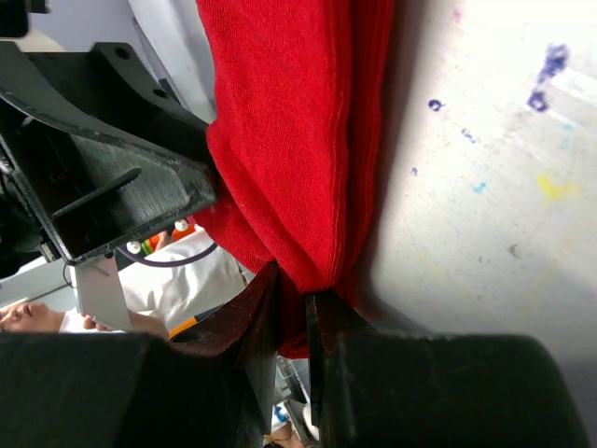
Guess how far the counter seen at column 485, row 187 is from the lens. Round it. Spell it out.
five centimetres
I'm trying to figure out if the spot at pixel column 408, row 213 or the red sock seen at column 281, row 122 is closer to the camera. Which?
the spot at pixel column 408, row 213
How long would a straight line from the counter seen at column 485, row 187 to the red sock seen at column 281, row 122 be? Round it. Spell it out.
five centimetres
